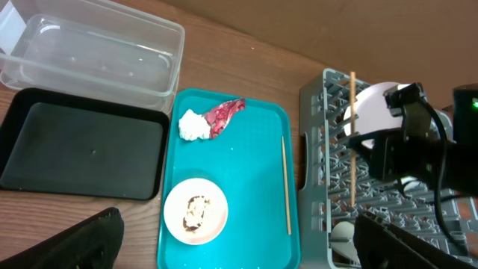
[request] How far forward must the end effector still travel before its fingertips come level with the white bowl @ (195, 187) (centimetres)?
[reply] 32.3
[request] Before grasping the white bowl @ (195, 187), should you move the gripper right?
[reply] nope
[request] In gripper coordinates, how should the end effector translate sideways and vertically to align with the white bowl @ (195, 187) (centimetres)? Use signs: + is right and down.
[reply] (-9.0, 23.7)
